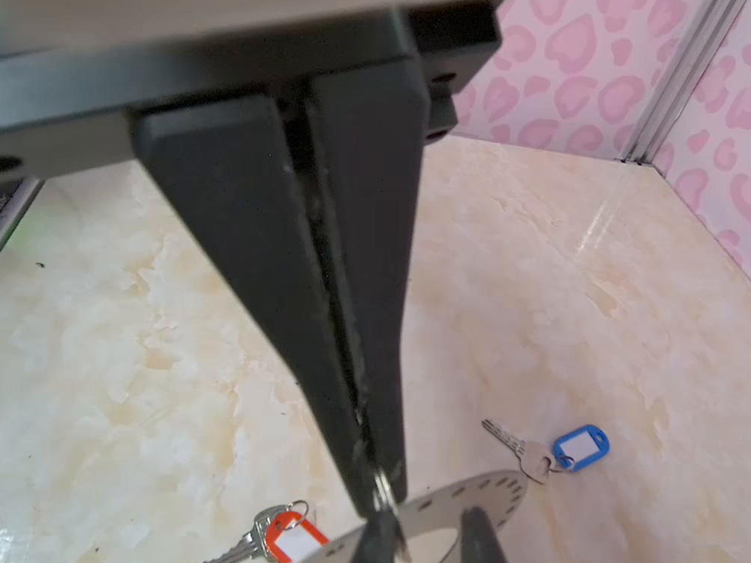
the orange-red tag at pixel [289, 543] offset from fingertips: Left: 69 mm; down: 160 mm; forward: 108 mm.
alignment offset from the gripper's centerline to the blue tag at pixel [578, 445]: Right: 108 mm; down: 187 mm.
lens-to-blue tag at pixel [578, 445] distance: 349 mm.
